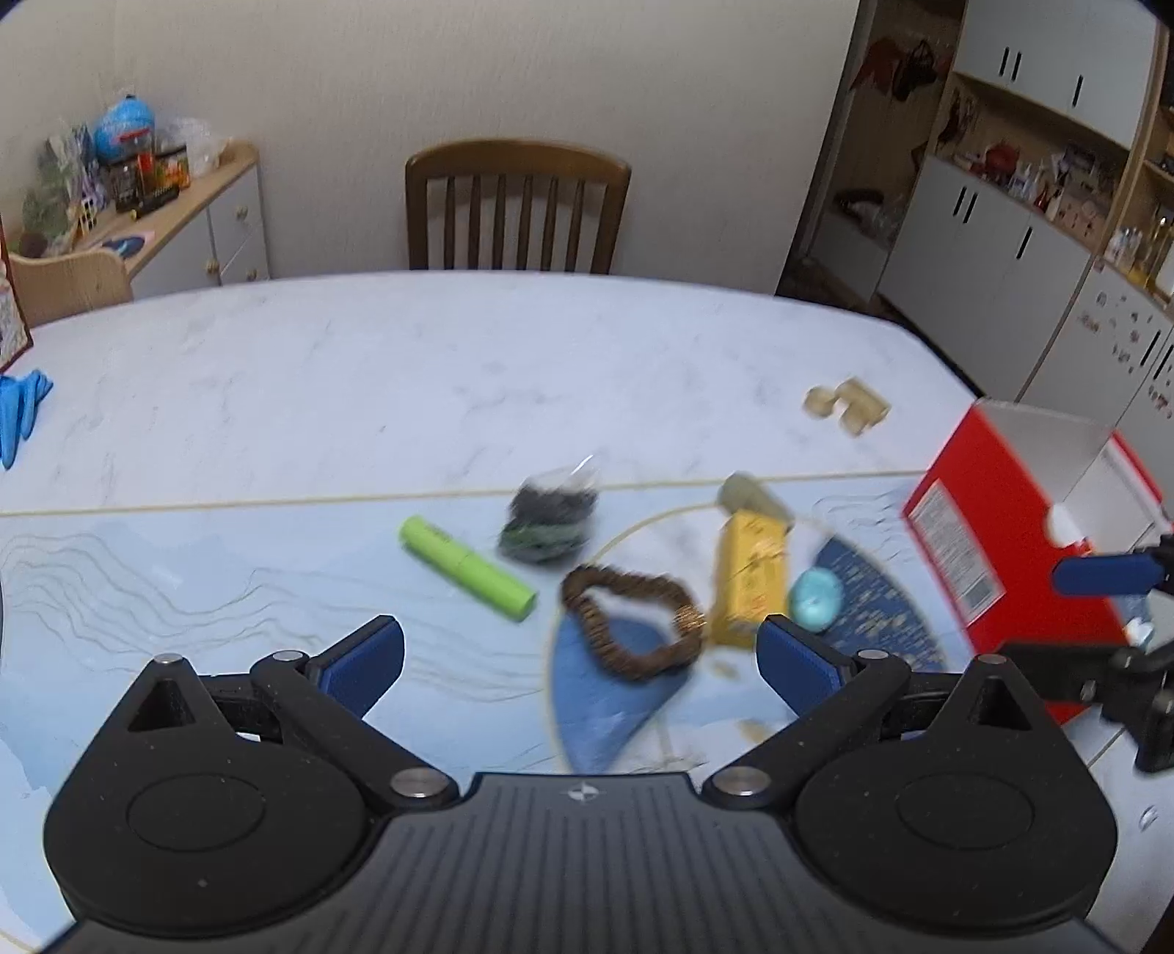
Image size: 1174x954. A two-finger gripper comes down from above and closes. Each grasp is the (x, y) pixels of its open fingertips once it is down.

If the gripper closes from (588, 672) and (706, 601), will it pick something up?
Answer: No

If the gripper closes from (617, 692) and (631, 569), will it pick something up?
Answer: Yes

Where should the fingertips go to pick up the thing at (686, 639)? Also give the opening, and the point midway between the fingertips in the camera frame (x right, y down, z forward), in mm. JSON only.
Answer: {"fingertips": [[613, 699], [640, 566]], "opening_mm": 81, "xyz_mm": [23, 70, 272]}

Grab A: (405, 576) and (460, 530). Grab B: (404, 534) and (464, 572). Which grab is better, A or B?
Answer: A

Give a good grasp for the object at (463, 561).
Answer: [[433, 591], [472, 541]]

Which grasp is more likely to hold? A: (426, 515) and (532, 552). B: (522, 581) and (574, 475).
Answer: B

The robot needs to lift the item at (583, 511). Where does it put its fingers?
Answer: [[498, 505], [605, 543]]

